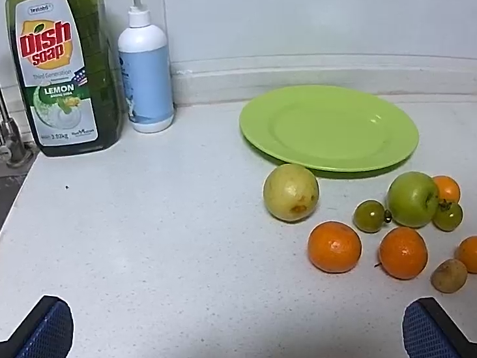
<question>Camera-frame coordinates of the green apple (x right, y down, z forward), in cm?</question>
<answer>15.0, 1.2, 32.0</answer>
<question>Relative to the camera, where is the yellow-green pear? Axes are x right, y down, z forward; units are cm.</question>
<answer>4.4, 0.6, 33.1</answer>
